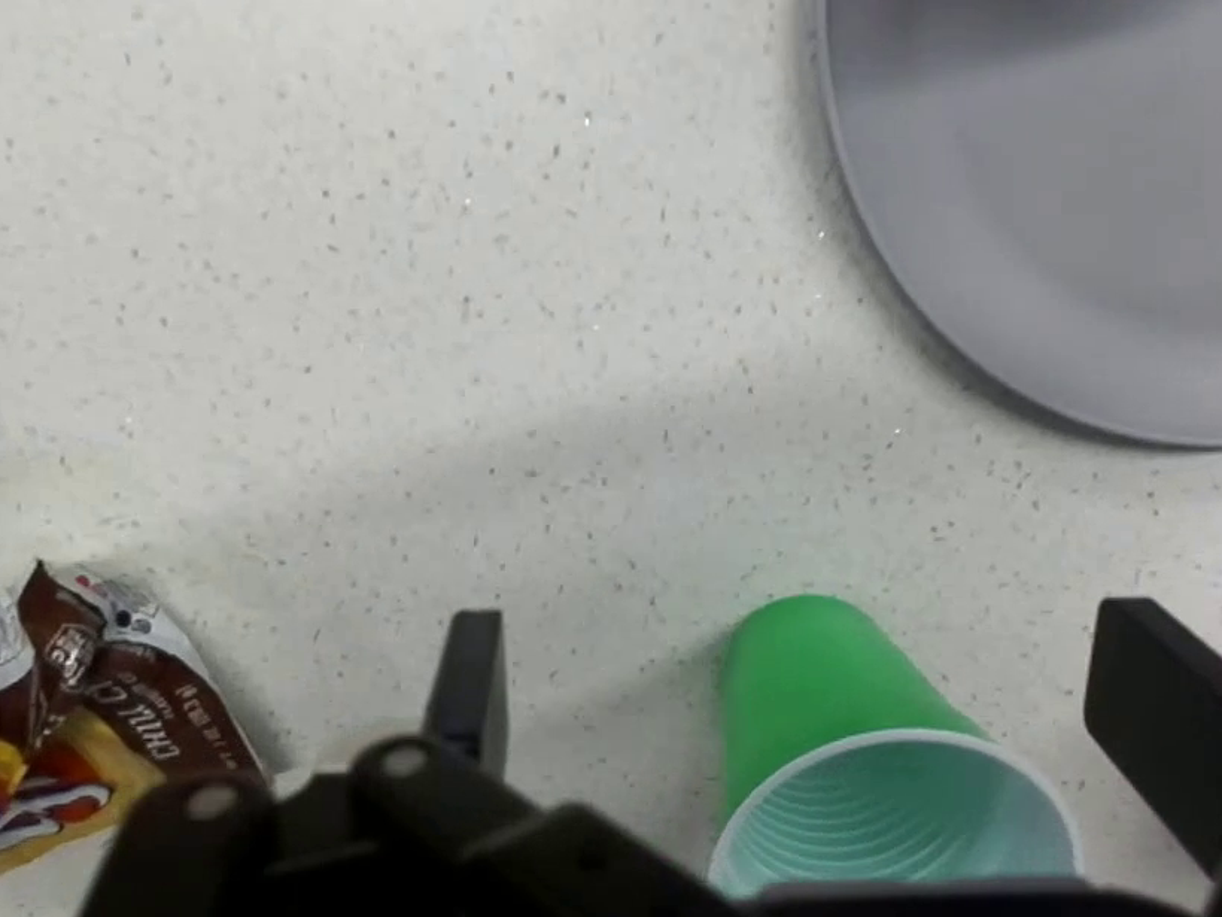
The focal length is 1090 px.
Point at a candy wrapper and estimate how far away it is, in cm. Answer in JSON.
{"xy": [57, 703], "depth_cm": 32.6}
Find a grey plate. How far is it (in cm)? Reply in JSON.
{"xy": [1197, 191], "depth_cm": 32.0}
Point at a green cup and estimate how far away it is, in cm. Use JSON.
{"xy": [872, 788], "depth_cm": 32.3}
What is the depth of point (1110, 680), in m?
0.158
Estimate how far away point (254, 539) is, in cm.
36.1
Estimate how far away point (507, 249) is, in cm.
32.9
